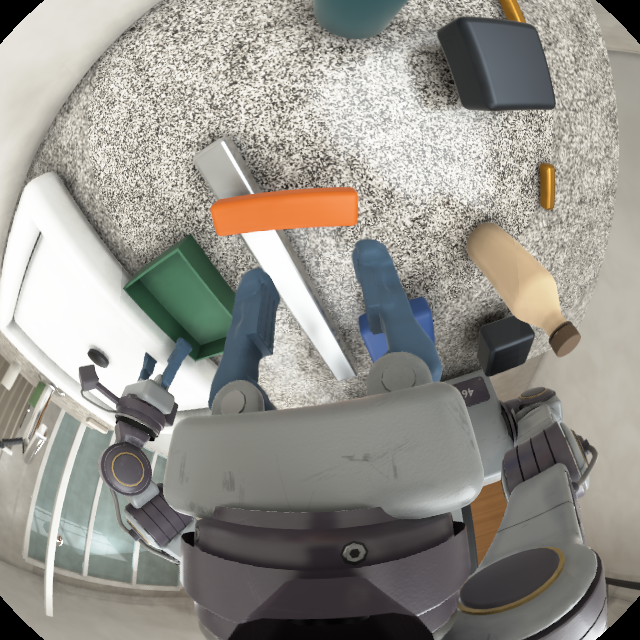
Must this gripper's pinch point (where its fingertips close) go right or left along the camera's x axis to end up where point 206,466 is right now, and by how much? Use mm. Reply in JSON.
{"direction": "left", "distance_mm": 22}

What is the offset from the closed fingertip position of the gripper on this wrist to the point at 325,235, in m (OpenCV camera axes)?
(0.009, -0.068, 0.142)

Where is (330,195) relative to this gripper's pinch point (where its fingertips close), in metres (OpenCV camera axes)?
(0.011, -0.071, 0.054)

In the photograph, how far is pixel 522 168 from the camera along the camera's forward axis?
7.31 inches

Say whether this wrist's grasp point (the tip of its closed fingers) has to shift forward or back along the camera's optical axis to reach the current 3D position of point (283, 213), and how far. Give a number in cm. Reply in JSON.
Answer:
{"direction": "forward", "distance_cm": 6.4}

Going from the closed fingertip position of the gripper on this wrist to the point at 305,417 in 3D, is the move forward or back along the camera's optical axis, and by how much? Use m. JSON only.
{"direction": "back", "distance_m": 0.072}

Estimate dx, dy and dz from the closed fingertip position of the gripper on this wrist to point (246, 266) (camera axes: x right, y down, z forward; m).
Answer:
(-0.084, -0.041, 0.168)

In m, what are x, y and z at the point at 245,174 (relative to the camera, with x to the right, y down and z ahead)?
(-0.067, -0.131, 0.197)

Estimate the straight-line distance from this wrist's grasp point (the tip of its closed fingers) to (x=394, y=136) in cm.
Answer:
17.7

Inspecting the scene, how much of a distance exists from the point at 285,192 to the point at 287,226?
0.091ft

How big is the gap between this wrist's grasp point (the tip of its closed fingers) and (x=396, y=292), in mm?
47

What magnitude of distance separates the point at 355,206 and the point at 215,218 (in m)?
0.113

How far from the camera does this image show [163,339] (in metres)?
0.314

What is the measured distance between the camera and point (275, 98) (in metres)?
0.163

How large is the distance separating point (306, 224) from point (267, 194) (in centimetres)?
4.0

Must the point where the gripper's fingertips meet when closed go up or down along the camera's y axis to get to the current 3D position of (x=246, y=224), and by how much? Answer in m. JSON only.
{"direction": "up", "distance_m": 0.055}

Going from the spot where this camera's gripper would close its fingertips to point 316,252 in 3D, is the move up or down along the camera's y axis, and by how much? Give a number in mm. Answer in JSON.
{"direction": "up", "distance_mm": 53}

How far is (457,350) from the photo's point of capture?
0.400 m

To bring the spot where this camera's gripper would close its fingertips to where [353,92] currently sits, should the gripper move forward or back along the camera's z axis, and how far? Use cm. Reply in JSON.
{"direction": "forward", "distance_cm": 3.8}

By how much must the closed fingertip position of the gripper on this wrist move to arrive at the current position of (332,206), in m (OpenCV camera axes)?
(0.013, -0.064, 0.060)
